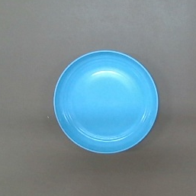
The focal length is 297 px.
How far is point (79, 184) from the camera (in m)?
0.611
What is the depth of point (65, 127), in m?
0.569
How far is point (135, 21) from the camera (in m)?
0.556
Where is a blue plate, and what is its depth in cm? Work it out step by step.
Position in the image: (106, 101)
Edges: (53, 102), (158, 102)
Span in the image = 158 - 53 = 105 px
Real span: about 19.7 cm
Depth = focal length * real span / span in the image = 297 * 19.7 / 105 = 55.7 cm
